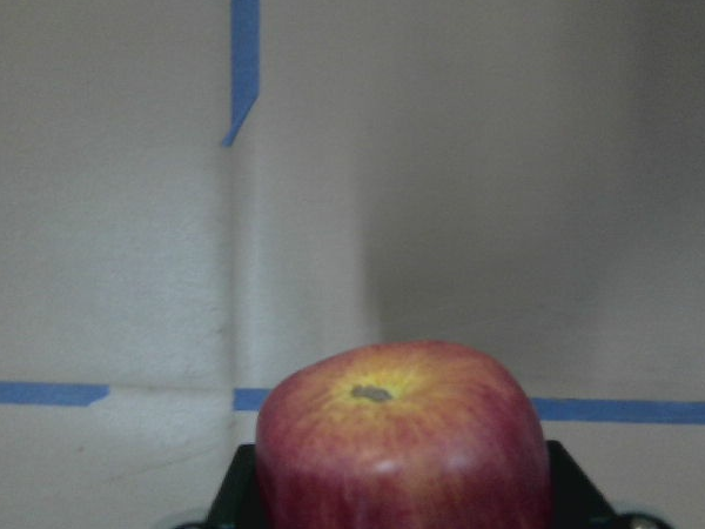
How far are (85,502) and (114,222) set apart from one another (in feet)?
0.40

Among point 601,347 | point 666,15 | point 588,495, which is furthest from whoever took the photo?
point 601,347

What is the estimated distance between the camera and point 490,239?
0.656 ft

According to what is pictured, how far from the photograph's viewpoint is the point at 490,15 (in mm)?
183

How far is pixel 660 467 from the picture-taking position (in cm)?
21.9

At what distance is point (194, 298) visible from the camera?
209 millimetres

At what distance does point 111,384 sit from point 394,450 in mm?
144

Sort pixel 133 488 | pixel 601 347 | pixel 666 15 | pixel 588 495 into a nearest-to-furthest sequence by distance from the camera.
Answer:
pixel 588 495 < pixel 666 15 < pixel 601 347 < pixel 133 488

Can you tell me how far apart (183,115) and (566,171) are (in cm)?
13.7

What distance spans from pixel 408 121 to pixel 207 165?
0.241 ft

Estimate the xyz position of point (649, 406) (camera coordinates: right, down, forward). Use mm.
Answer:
(117, 56, 213)

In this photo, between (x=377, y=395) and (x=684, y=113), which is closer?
(x=377, y=395)

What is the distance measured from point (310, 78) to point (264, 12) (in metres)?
0.03

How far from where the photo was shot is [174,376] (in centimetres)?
21.7

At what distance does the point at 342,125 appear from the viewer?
0.19m

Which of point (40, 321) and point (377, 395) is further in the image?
point (40, 321)

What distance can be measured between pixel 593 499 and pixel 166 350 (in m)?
0.16

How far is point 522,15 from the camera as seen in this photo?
182 millimetres

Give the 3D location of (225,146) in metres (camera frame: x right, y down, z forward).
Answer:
(-0.046, -0.042, 0.196)

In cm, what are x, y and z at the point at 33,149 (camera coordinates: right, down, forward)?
(-11.6, -4.2, 19.9)

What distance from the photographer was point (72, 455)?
8.93 inches

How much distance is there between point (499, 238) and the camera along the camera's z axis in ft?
0.66
